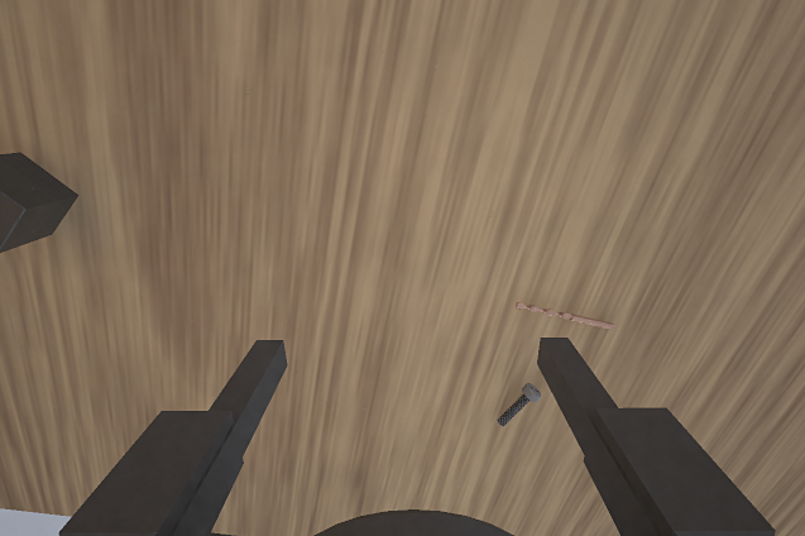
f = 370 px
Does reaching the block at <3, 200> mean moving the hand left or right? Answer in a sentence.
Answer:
The side of the gripper that the block at <3, 200> is on is the left.
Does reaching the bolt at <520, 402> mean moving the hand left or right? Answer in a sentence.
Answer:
The side of the gripper that the bolt at <520, 402> is on is the right.
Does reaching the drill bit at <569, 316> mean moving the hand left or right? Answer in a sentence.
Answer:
The side of the gripper that the drill bit at <569, 316> is on is the right.
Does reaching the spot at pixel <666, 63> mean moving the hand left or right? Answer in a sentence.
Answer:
The side of the gripper that the spot at pixel <666, 63> is on is the right.
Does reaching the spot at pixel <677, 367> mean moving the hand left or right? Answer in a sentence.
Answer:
The side of the gripper that the spot at pixel <677, 367> is on is the right.
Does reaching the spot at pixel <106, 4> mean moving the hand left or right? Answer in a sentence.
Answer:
The side of the gripper that the spot at pixel <106, 4> is on is the left.
